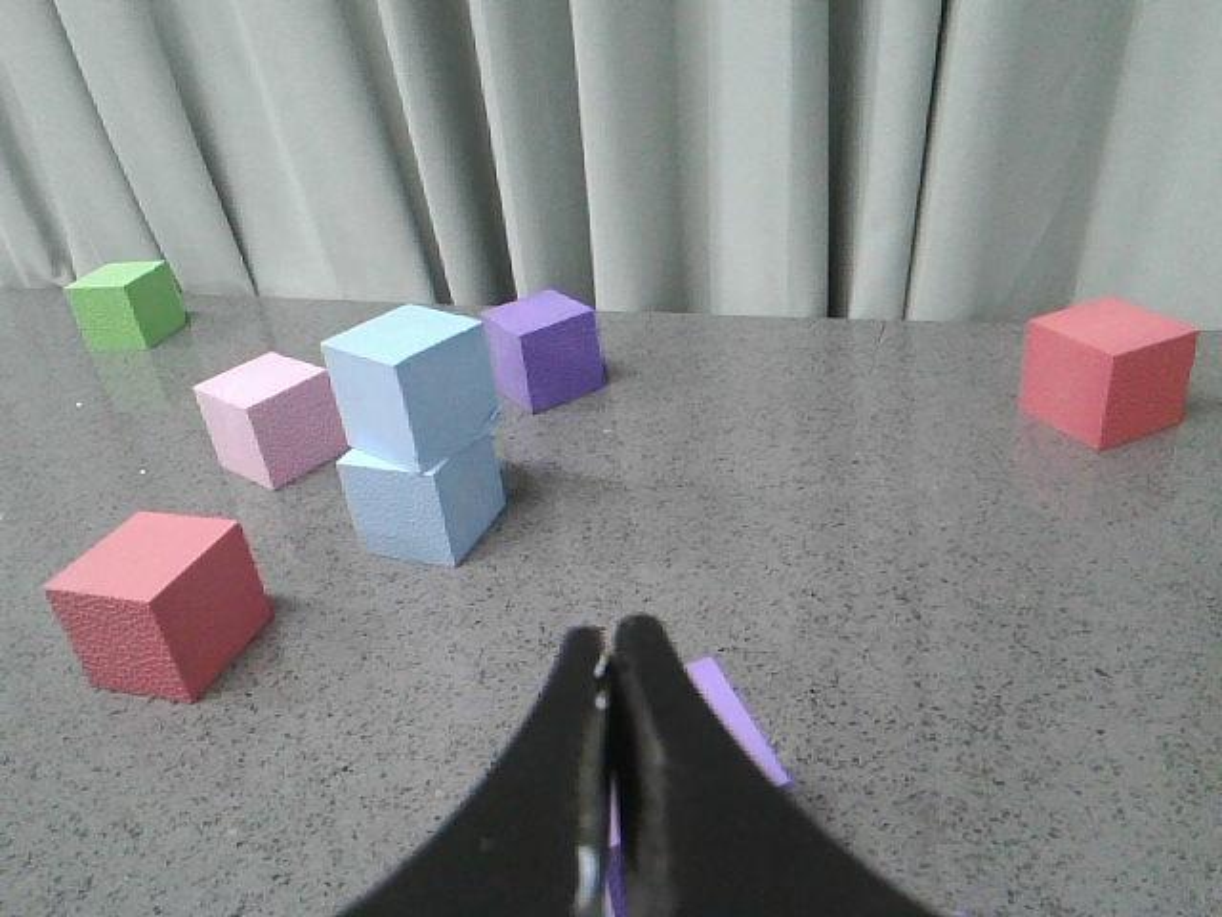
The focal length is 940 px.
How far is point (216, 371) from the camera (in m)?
0.767
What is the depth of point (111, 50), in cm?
82.8
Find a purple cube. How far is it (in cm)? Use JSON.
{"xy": [545, 348], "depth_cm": 63.2}
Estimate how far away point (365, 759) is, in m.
0.394
